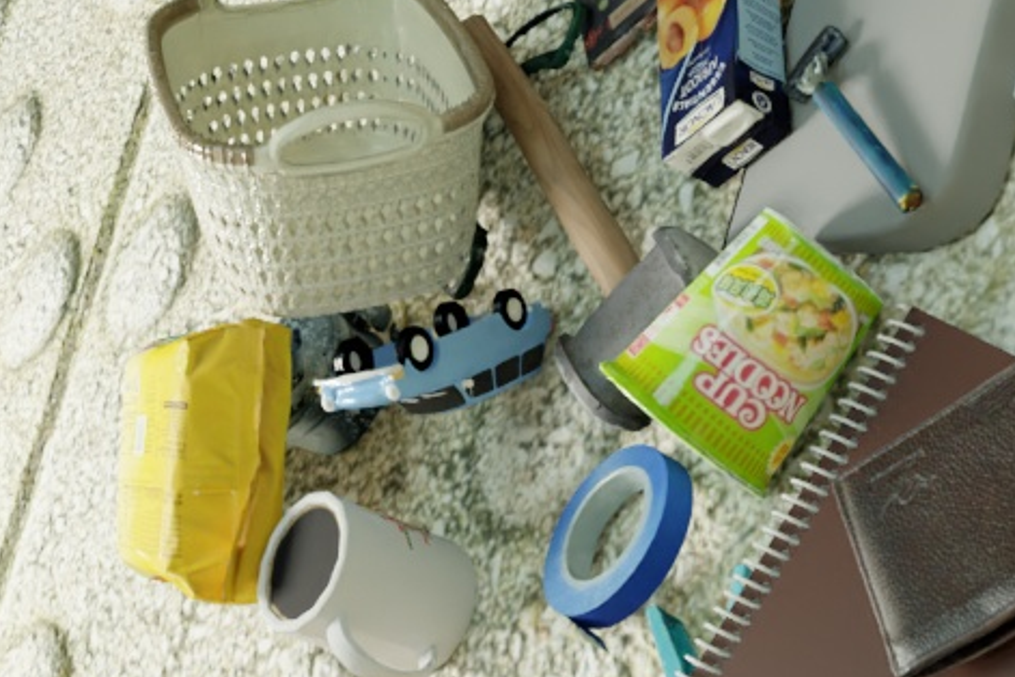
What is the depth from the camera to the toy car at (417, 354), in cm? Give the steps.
Edges: (319, 404), (552, 319)
True span parallel to the image plane ≈ 13.2 cm
Span in the image = √((552 - 319)² + (404 - 319)²) = 248 px
Focal length ≈ 1980 px
Distance from the camera = focal length · true span / span in the image = 1980 · 13.2 / 248 = 105.4 cm
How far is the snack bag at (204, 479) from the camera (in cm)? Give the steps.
Edges: (223, 325), (199, 601)
True span parallel to the image plane ≈ 16.2 cm
Span in the image = √((223 - 199)² + (601 - 325)²) = 277 px
Distance from the camera = focal length · true span / span in the image = 1980 · 16.2 / 277 = 115.8 cm
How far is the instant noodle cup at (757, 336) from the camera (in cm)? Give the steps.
Edges: (823, 248), (677, 437)
True span parallel to the image plane ≈ 11.0 cm
Span in the image = √((823 - 677)² + (437 - 248)²) = 239 px
Distance from the camera = focal length · true span / span in the image = 1980 · 11.0 / 239 = 91.1 cm
